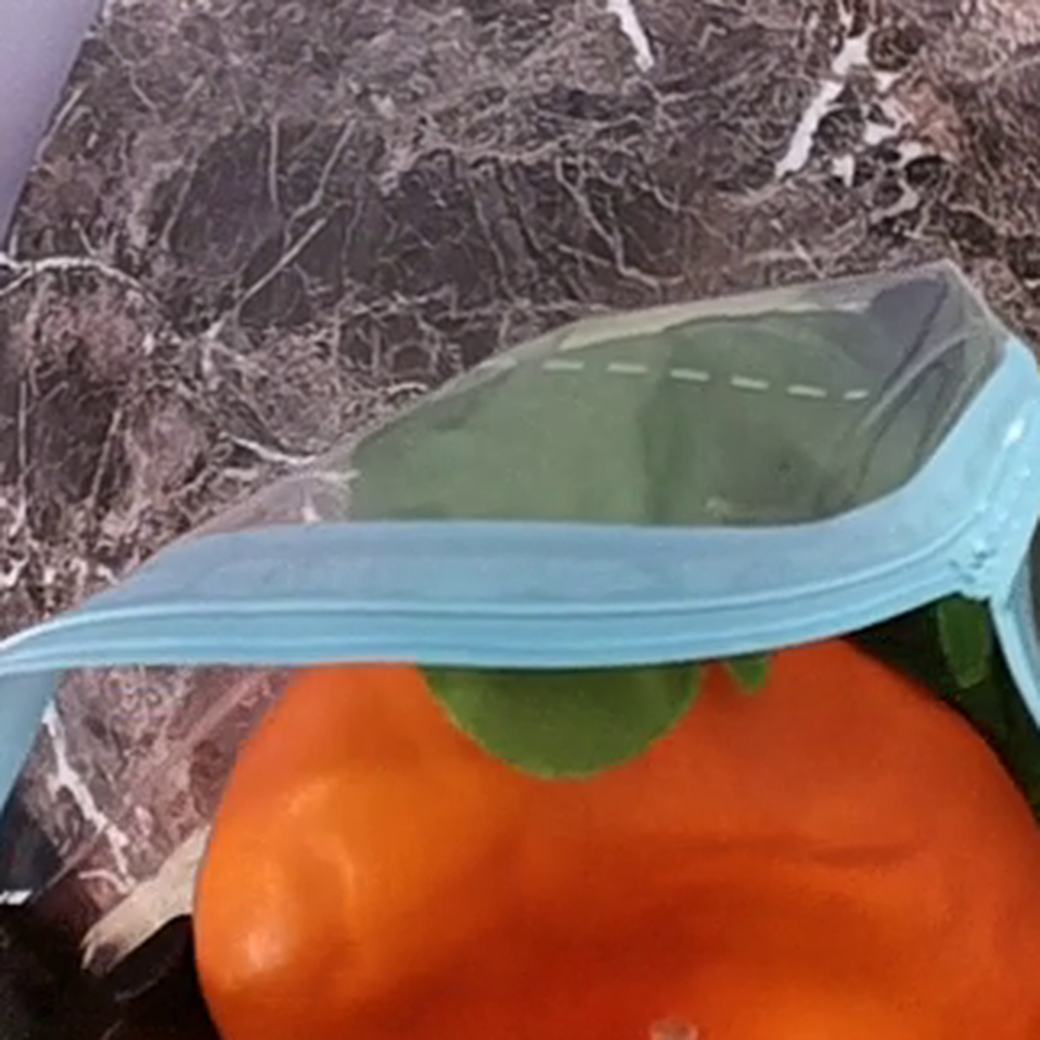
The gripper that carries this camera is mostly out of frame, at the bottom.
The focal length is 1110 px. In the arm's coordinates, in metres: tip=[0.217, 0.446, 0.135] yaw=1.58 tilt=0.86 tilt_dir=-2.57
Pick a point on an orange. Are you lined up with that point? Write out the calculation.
Orange: pixel (757, 964)
Going straight down, the gripper lands at: (649, 992)
Gap right in the picture ≈ 0.019 m
Gap up in the picture ≈ 0.008 m
Picture right, in the arm's axes = (cos(yaw), sin(yaw)) = (cos(1.58), sin(1.58)) = (-0.009, 1.000)
Picture up, in the arm's axes = (-sin(yaw), cos(yaw)) = (-1.000, -0.009)
Move = gap right × picture right + gap up × picture up = 0.019 × (-0.009, 1.000) + 0.008 × (-1.000, -0.009) = (-0.008, 0.019) m
Goal = tip + move = (0.217, 0.446) + (-0.008, 0.019) = (0.209, 0.465) m
Length of the move = √((-0.008)² + 0.019²) = 0.021 m
Lined up (within 0.02 m)? 0.021 ≥ 0.02, so no
